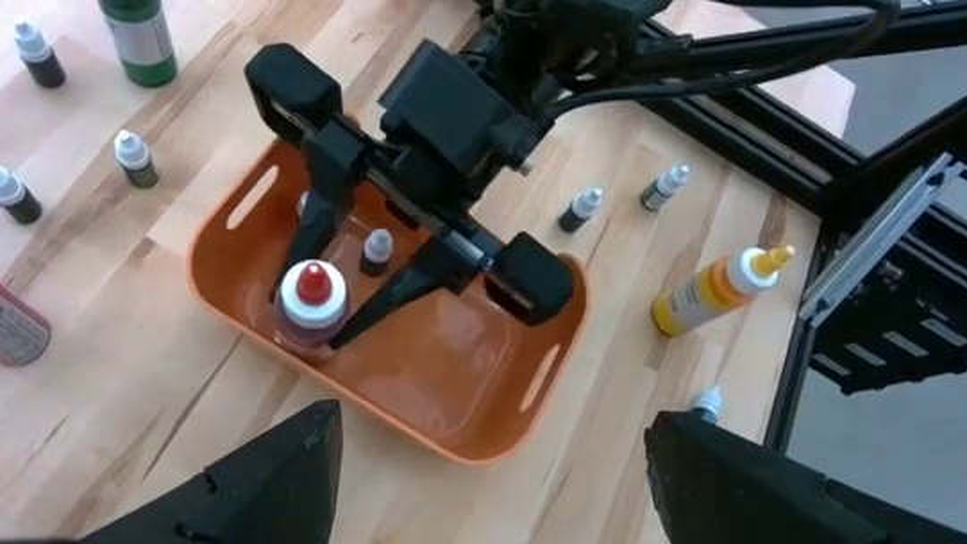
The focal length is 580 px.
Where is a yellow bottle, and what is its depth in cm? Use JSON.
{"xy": [712, 294], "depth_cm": 38.4}
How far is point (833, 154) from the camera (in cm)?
51.7
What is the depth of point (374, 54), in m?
0.455
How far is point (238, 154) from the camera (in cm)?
40.1
